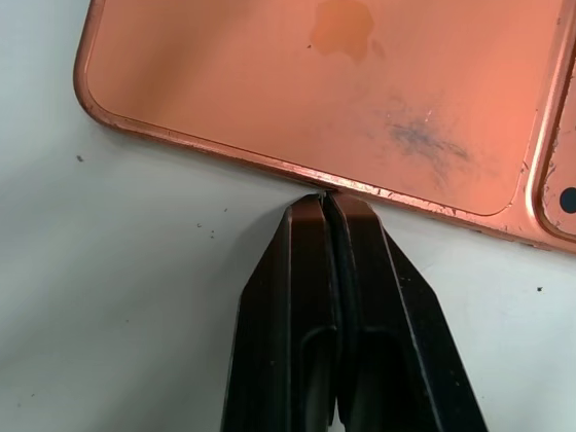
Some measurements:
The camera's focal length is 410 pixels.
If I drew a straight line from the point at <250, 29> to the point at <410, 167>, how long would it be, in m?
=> 0.049
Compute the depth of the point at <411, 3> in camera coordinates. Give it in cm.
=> 9.8
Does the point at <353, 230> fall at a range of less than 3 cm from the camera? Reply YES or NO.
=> NO
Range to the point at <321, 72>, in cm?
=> 9.3
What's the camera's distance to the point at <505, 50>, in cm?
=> 10.0
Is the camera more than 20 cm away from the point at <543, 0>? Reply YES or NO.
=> NO
